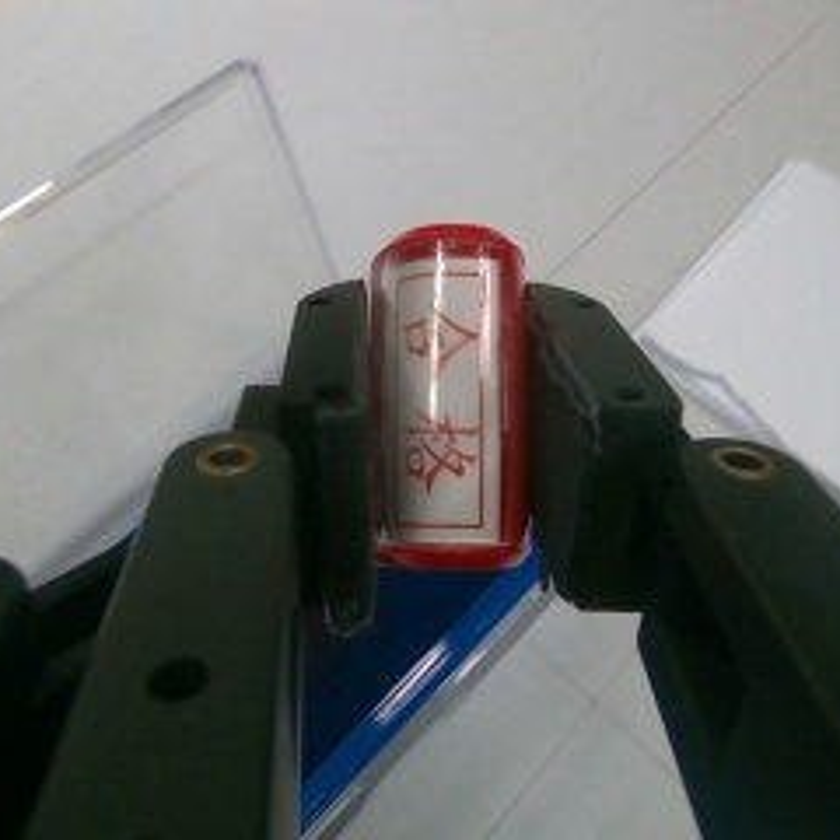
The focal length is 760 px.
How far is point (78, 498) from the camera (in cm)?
21.3
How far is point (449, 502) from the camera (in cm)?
10.1
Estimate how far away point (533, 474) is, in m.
0.105
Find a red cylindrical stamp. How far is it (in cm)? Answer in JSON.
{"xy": [449, 267], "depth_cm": 10.3}
